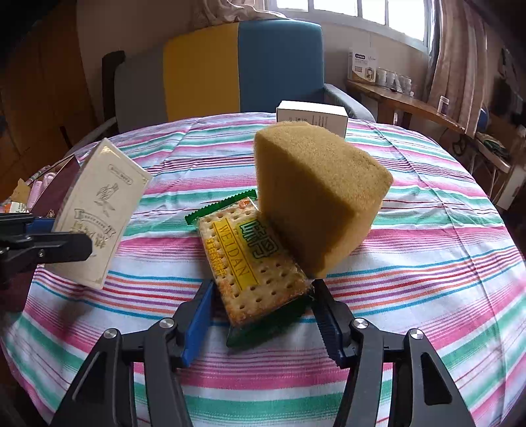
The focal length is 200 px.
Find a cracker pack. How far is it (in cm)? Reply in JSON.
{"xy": [253, 259], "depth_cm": 11.9}
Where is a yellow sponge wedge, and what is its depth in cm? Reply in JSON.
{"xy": [315, 200], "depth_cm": 9.0}
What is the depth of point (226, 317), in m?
0.113
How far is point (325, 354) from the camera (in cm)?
9.4
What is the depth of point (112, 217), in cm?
10.6
